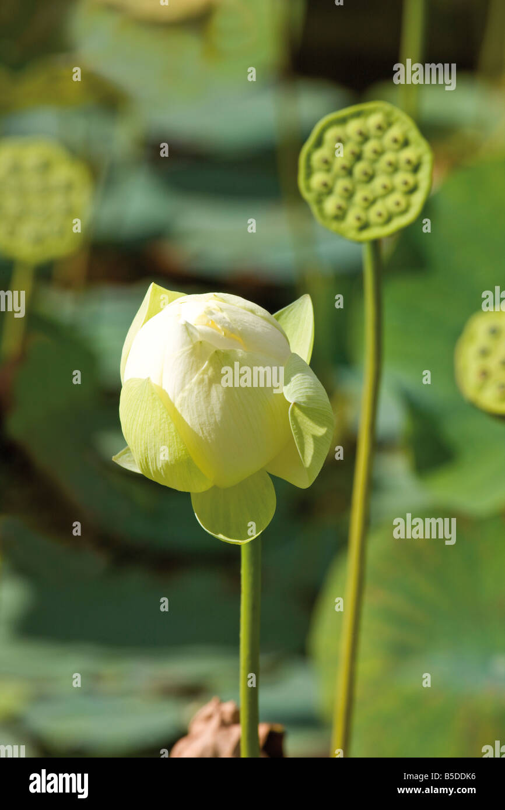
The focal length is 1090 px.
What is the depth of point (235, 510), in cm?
64.7
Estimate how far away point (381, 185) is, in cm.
79.6
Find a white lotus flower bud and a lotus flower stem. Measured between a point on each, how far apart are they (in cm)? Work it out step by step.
White lotus flower bud: at (224, 403), depth ≈ 62.8 cm
Lotus flower stem: at (360, 499), depth ≈ 80.0 cm
Difference in the image plane ≈ 11.9 cm
Depth difference = 80.0 - 62.8 = 17.2 cm
Distance = sqrt(difference in the image plane^2 + depth difference^2) = sqrt(11.9^2 + 17.2^2) = 20.9 cm
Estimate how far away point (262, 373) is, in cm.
63.4
